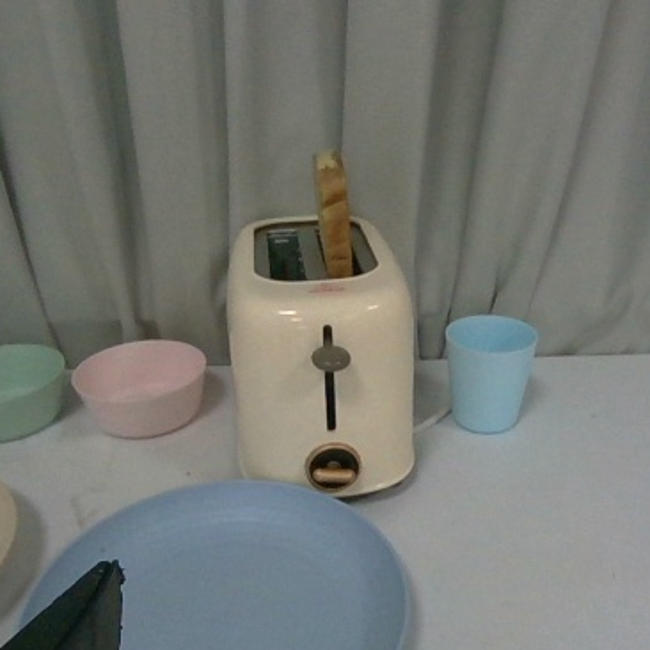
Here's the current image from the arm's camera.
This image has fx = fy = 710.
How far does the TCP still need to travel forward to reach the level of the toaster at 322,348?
~0.337 m.
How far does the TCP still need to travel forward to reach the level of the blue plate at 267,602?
~0.245 m.
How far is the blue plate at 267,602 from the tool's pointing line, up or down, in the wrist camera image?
Down: 0.258 m.
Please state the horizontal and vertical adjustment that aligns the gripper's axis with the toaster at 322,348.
Left: 0.012 m, down: 0.126 m.
